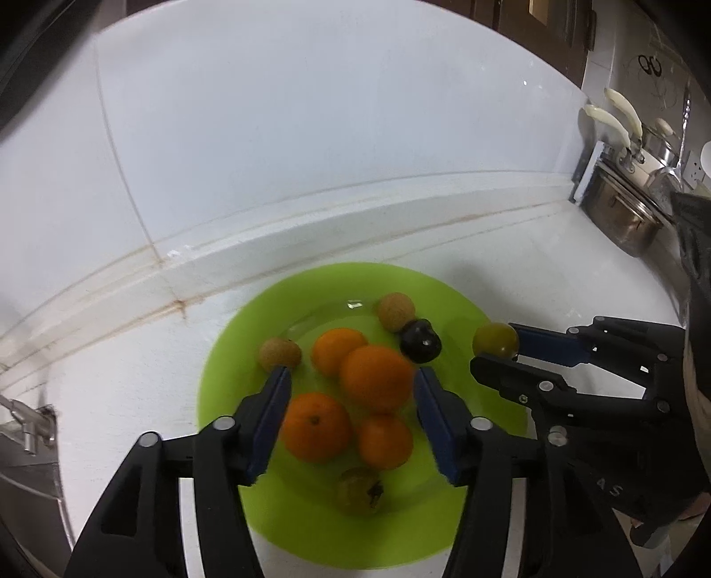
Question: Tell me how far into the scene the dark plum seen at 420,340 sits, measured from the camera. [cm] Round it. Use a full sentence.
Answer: The depth of the dark plum seen at 420,340 is 17 centimeters.

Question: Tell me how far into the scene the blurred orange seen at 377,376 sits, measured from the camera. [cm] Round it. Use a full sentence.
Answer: The depth of the blurred orange seen at 377,376 is 13 centimeters.

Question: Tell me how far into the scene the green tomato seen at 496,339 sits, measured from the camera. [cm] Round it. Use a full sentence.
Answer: The depth of the green tomato seen at 496,339 is 13 centimeters.

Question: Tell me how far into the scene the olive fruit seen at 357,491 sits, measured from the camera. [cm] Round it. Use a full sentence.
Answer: The depth of the olive fruit seen at 357,491 is 11 centimeters.

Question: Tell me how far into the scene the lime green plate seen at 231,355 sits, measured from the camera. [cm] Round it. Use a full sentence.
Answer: The depth of the lime green plate seen at 231,355 is 17 centimeters.

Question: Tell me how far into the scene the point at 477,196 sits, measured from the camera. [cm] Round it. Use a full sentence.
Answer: The depth of the point at 477,196 is 30 centimeters.

